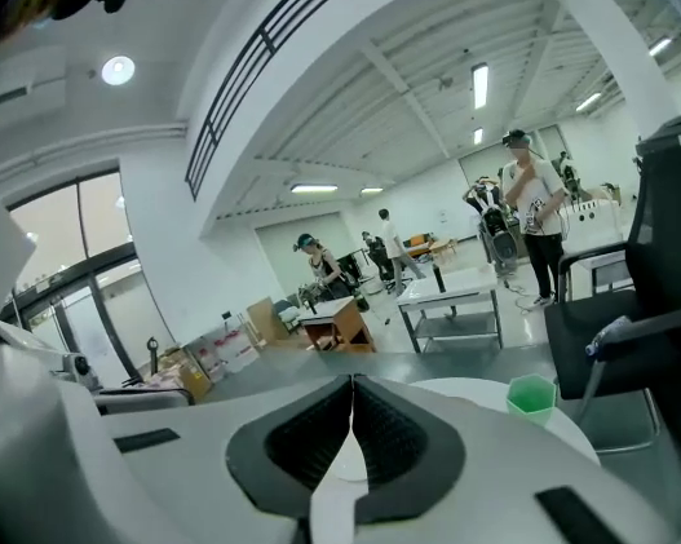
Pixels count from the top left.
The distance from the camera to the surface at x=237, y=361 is 9 ft.
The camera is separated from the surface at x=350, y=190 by 17 ft.
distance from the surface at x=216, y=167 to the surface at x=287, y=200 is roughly 8 ft
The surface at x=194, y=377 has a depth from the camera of 7 ft.
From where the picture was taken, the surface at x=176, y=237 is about 10 ft away.
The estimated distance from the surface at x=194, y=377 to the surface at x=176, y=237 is 8 ft.
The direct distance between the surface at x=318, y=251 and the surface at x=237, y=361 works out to 7 ft.
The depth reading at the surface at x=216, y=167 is 7 ft.
